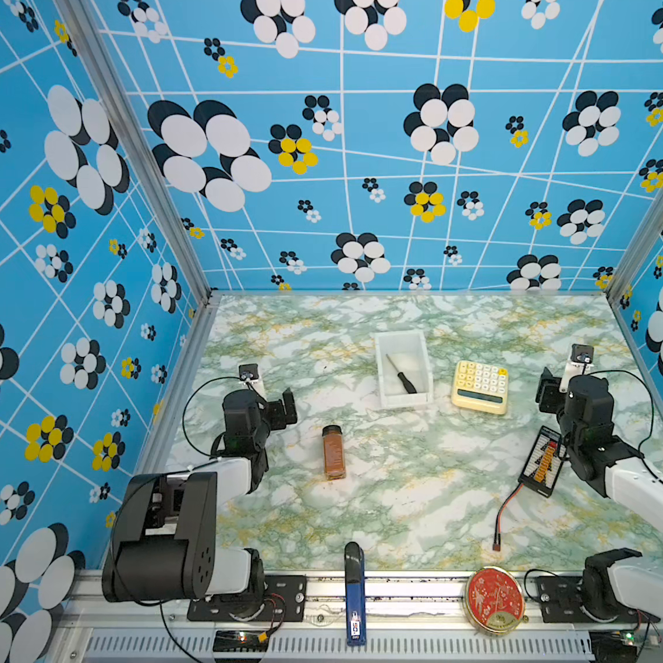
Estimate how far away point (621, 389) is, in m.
1.023
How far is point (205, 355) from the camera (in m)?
1.099
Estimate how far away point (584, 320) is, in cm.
116.7
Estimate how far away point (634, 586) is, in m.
0.597
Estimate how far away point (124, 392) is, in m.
0.911
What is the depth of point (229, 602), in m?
0.685
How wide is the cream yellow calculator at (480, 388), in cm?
12.7
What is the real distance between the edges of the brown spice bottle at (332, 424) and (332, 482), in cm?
11.8
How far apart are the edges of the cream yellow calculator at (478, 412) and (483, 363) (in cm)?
12.1
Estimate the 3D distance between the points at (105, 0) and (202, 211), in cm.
42.4
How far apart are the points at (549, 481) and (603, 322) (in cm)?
50.5
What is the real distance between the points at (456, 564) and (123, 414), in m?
0.738
